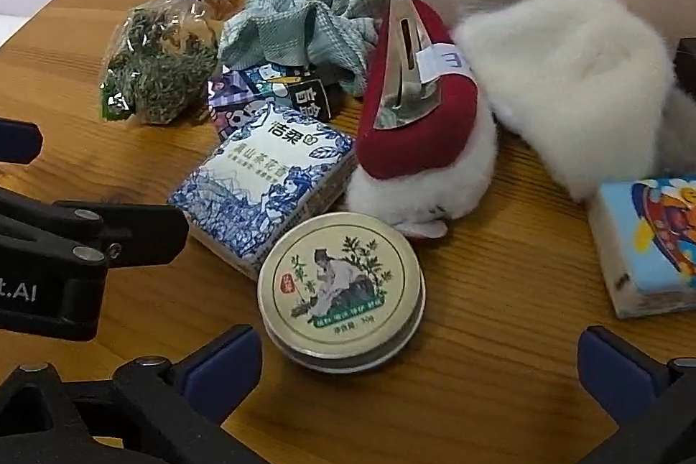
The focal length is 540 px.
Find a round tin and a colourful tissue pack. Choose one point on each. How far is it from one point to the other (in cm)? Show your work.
Round tin: at (340, 291), depth ≈ 16.4 cm
Colourful tissue pack: at (686, 244), depth ≈ 17.0 cm
Gap in the image plane ≈ 11.7 cm
Depth gap = 17.0 - 16.4 = 0.6 cm
Straight-line distance = √(gap in the image plane² + depth gap²) = √(11.7² + 0.6²) = 11.7 cm
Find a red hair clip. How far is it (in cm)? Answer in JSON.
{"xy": [414, 90], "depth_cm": 19.1}
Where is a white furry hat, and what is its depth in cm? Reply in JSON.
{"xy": [583, 69], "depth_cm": 19.9}
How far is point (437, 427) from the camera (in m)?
0.157
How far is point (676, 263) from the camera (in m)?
0.165
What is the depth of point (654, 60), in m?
0.187
